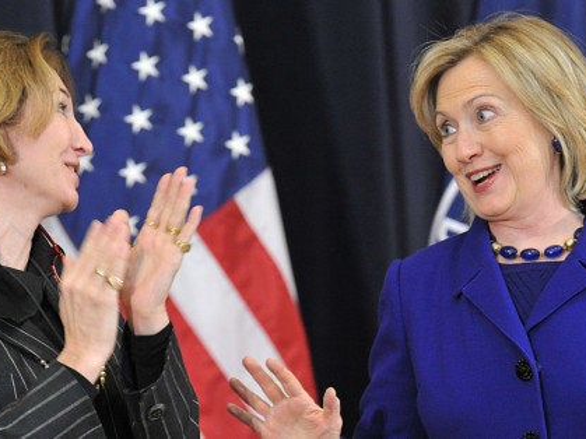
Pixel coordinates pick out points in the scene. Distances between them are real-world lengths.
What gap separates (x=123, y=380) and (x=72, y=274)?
1.55ft

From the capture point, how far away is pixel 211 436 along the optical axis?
625 centimetres

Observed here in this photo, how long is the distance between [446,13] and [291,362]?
1.06m

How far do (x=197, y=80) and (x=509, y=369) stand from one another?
2.06 m

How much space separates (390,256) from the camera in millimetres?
6505

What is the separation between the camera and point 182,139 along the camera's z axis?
6251mm

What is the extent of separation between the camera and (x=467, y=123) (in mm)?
4769

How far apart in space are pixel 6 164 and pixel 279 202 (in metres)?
2.07

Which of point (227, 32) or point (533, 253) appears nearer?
point (533, 253)

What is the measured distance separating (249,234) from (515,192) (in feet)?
5.91

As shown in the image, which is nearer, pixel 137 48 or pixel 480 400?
pixel 480 400

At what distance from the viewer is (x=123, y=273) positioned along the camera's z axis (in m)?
4.06

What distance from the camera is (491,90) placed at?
15.5 feet

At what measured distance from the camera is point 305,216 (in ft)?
21.2

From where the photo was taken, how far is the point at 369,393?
4.70 metres

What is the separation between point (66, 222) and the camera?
20.1 ft

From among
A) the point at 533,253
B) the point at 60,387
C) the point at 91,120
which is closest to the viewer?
the point at 60,387

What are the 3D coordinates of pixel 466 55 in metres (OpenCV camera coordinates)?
(0.34, -0.32, 4.87)

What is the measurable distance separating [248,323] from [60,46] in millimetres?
846

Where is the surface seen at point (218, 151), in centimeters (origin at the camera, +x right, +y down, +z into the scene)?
(-19, -17, 632)

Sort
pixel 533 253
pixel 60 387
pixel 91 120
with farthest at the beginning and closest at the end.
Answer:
pixel 91 120
pixel 533 253
pixel 60 387

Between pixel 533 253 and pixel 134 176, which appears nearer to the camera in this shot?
pixel 533 253

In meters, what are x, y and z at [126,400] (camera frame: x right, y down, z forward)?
(-0.29, 0.31, 4.35)
